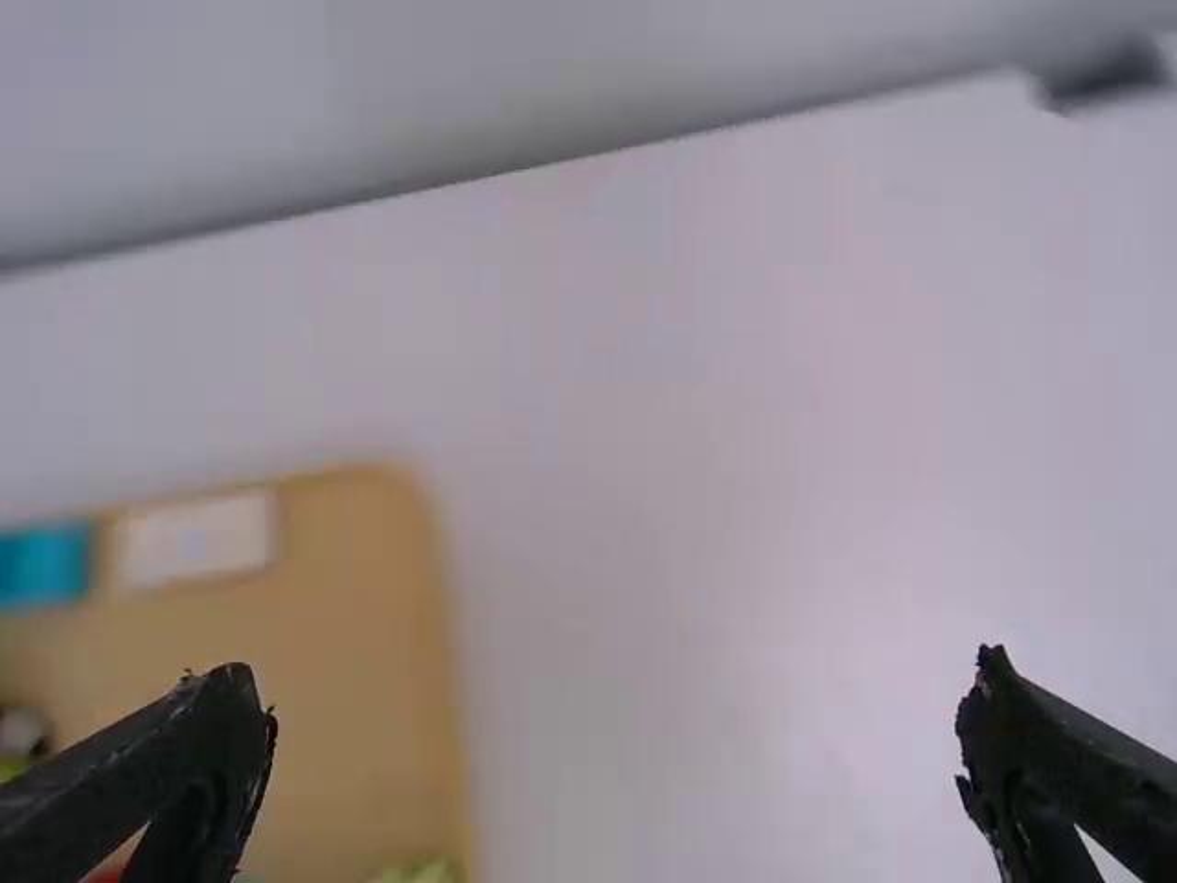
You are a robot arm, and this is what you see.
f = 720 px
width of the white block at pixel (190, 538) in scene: 0.03m
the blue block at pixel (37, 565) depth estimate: 0.30m
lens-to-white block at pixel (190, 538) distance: 0.31m
